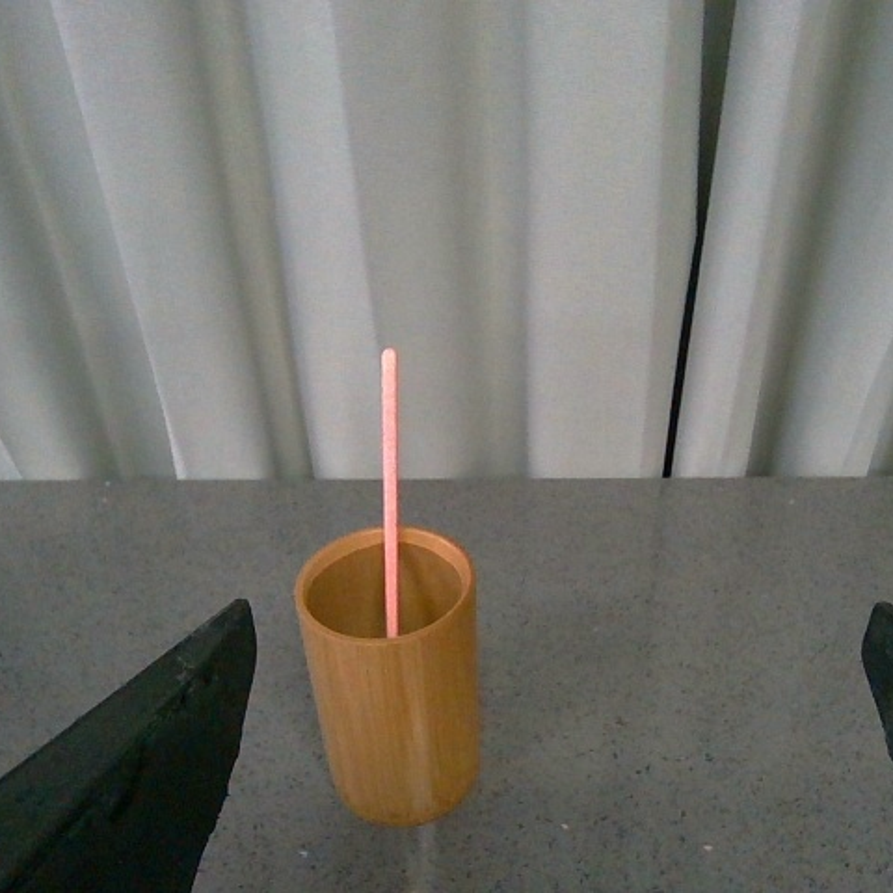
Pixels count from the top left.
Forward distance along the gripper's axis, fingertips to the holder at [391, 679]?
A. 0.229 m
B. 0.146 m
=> B
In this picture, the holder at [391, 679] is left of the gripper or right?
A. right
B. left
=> B
